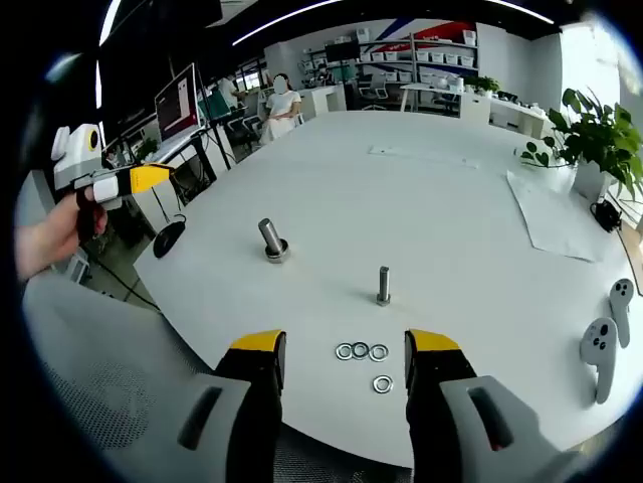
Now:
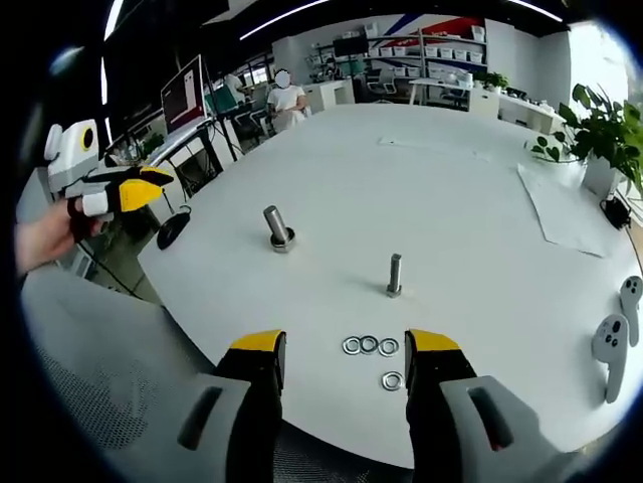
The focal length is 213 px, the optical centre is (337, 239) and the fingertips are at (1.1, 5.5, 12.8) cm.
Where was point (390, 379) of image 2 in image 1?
[381, 382]
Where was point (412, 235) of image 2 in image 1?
[401, 245]
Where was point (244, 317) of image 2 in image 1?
[240, 323]
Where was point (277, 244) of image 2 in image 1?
[272, 254]
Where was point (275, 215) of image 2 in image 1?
[269, 228]
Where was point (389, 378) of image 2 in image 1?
[379, 382]
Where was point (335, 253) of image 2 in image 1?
[327, 263]
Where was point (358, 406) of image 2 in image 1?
[351, 408]
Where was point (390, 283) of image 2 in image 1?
[379, 292]
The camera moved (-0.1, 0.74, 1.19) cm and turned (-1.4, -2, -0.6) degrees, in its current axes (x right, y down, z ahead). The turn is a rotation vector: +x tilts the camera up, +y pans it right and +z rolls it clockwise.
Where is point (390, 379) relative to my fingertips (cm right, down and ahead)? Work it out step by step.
Same point in image 1: (381, 382)
Lens distortion: too large to triangulate
Estimated depth ≈ 15.8 cm
Right of the camera ≈ 4.8 cm
Down from the camera ≈ 12.7 cm
Offset = (right, down, depth) - fingertips = (4.8, 12.7, 15.8) - (1.1, 5.5, 12.8) = (3.7, 7.2, 3.0) cm
Between the fingers? no
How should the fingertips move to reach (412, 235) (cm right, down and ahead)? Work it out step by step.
Same point in image 1: (401, 245)
Lens distortion: small
With the camera's turn undone = (401, 245) rotated by (1.4, 2, 0.6) degrees = (409, 241)
Parallax in y = 241 - 235 = 6 px, too small to triangulate
Estimated depth ≈ 27.5 cm
Right of the camera ≈ 10.2 cm
Down from the camera ≈ -0.5 cm
Offset = (right, down, depth) - fingertips = (10.2, -0.5, 27.5) - (1.1, 5.5, 12.8) = (9.1, -6.0, 14.7) cm
Between the fingers? no
